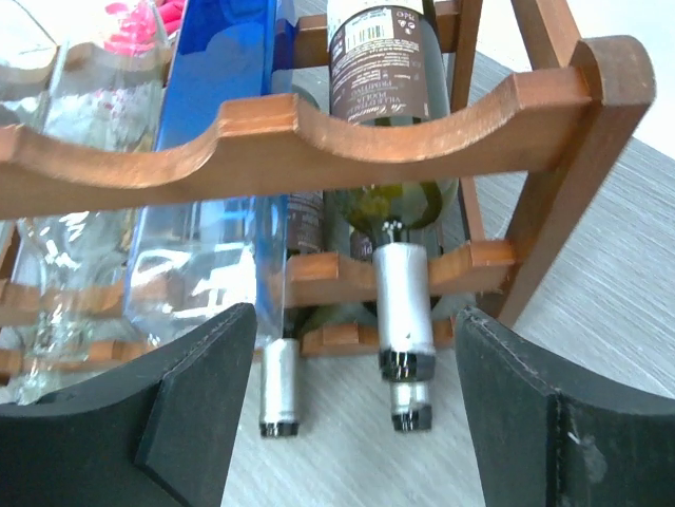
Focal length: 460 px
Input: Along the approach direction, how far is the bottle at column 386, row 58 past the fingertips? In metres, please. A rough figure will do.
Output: Roughly 0.16 metres.
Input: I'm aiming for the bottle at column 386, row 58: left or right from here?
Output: Going by the photo, right.
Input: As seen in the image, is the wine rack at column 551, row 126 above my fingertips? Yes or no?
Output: Yes.
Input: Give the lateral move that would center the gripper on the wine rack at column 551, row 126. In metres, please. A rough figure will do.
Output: Around 0.06 metres to the right.
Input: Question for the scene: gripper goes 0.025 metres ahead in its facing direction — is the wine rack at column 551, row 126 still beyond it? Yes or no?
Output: yes
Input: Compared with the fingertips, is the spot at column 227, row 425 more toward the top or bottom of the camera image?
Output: The spot at column 227, row 425 is nearer the bottom of the camera image than the fingertips.
